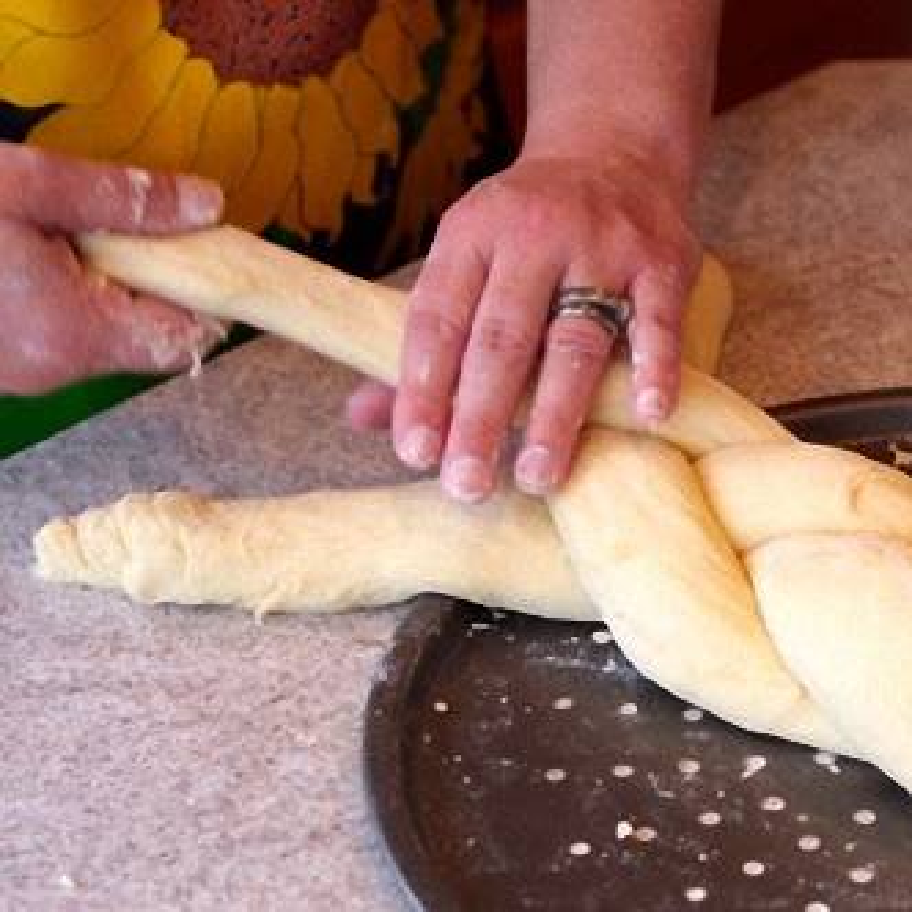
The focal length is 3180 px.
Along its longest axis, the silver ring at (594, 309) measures 0.8 in.
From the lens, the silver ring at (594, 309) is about 32.5 in away.
